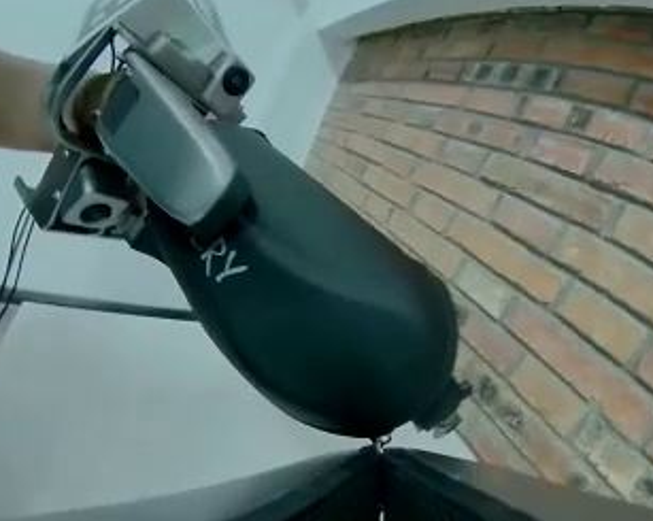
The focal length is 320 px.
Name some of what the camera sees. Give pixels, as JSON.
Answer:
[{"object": "glasses case", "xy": [298, 281]}]

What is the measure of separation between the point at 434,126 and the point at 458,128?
0.229ft

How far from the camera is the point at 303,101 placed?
116.6cm

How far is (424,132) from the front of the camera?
25.97 inches

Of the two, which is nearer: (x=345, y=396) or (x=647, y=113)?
(x=345, y=396)

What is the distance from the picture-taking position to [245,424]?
1.146 feet

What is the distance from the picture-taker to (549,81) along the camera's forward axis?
0.406 meters

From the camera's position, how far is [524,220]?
414mm

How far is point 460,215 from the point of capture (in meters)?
0.527

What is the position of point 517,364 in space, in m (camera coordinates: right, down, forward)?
(0.261, 0.143, 0.376)

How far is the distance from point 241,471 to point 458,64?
0.802 meters

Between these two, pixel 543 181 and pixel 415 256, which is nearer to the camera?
pixel 543 181

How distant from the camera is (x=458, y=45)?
2.012 feet

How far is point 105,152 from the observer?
6.20 inches

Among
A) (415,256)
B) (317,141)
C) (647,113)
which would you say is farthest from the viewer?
(317,141)

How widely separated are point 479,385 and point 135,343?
492mm

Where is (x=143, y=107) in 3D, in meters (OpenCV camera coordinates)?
(-0.065, -0.054, 0.105)

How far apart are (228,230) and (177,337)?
0.408 m
